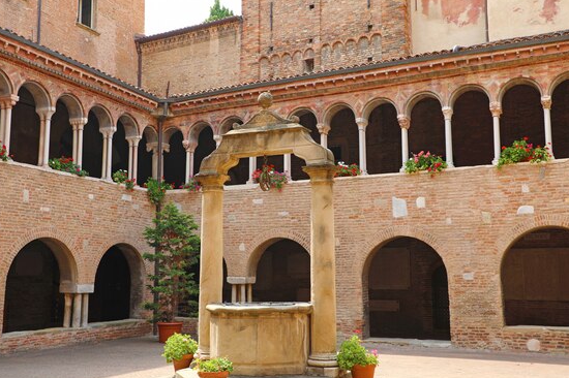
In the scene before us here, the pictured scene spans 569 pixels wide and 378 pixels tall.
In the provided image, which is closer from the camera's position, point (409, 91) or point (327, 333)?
point (327, 333)

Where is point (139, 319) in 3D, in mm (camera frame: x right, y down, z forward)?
(-4182, 3766, 17576)

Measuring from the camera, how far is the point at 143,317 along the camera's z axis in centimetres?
1768

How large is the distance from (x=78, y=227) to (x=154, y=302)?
3.06 metres

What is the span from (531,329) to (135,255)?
10793 millimetres

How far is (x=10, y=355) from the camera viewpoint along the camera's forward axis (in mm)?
13426

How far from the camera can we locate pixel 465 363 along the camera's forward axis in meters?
12.4

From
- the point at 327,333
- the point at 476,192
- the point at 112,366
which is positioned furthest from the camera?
the point at 476,192

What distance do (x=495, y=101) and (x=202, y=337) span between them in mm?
9450

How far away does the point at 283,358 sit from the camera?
8.71 meters

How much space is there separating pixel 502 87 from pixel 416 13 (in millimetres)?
7002

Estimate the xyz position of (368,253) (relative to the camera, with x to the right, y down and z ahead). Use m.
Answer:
(2.15, 1.65, 15.48)

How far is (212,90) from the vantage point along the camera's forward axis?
18.1 m

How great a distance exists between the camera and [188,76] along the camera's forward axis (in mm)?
23838

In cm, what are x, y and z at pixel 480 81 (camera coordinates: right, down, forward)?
(485, -267, 1504)

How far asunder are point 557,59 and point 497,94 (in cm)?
153

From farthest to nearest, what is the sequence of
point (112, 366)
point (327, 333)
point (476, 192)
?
point (476, 192), point (112, 366), point (327, 333)

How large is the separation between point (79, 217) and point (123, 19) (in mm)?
11064

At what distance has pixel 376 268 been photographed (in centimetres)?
1931

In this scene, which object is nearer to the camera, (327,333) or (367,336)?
(327,333)

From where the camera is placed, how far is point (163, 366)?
11899 mm

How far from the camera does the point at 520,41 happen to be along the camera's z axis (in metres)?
14.3

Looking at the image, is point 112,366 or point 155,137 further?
point 155,137
